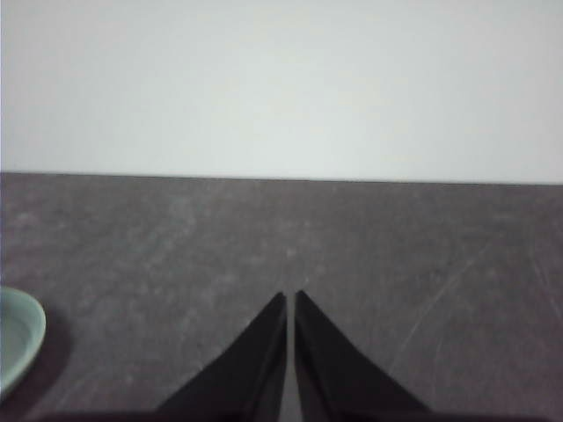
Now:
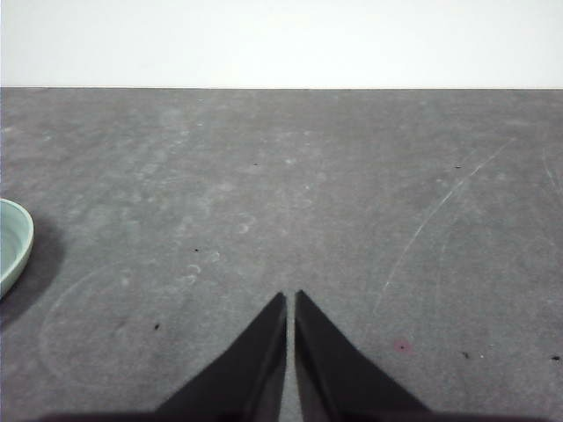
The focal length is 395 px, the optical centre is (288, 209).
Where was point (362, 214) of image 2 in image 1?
[360, 309]
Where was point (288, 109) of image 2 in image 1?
[289, 199]
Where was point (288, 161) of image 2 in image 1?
[289, 252]
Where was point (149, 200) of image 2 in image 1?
[156, 291]
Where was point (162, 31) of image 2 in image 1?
[176, 128]
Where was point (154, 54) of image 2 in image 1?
[167, 147]
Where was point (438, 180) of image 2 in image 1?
[432, 275]
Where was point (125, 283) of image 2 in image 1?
[130, 380]
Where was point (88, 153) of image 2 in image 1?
[100, 241]
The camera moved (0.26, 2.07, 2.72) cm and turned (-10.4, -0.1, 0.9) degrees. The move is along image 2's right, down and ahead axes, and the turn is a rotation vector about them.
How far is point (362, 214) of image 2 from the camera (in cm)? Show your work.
Same point in image 1: (360, 309)
Lens distortion: small
Corrected for the turn = (360, 309) rotated by (10.4, 0.1, -0.9) degrees = (360, 234)
Parallax in y = 234 - 214 = 20 px
Pixels from centre = 234 - 209 = 25 px
Depth = (focal length * move down - pixels from centre * move ahead) / parallax = (395 * 2.07 - 25 * 2.72) / 20 = (817.65 - 68) / 20 = 749.65 / 20 = 37.5 cm
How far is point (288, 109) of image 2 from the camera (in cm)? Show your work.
Same point in image 1: (289, 199)
Lens distortion: small
Corrected for the turn = (289, 199) rotated by (10.4, 0.1, -0.9) degrees = (289, 126)
Parallax in y = 126 - 109 = 17 px
Pixels from centre = 126 - 209 = -83 px
Depth = (focal length * move down - pixels from centre * move ahead) / parallax = (395 * 2.07 - (-83) * 2.72) / 17 = (817.65 - (-225.76)) / 17 = 1043.41 / 17 = 61.4 cm
